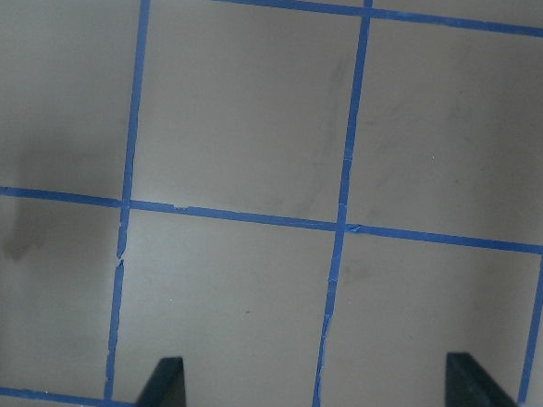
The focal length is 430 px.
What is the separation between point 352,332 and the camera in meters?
0.49

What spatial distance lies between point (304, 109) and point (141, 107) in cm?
18.1

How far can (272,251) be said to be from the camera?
486mm

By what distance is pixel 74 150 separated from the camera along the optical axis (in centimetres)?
48.5

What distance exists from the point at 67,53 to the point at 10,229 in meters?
0.21

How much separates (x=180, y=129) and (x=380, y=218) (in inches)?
9.63

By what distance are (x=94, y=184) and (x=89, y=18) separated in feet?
0.59

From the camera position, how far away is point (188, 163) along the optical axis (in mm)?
482

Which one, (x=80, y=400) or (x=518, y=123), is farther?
(x=80, y=400)

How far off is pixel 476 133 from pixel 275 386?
0.37 meters

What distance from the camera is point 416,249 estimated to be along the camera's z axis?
18.97 inches

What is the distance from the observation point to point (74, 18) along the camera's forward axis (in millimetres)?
476

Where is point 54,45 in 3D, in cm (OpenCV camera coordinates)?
(-23.9, -17.3, 47.8)

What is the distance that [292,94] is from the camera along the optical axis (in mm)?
475

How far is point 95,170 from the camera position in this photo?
48.5cm

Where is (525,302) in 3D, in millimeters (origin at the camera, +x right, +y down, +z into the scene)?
(291, 113, 482)

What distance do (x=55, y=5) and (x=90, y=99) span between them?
10.8cm

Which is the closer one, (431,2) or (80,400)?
(431,2)

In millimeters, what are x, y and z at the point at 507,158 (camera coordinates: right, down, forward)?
(262, -50, 473)

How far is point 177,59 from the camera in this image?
47.6cm
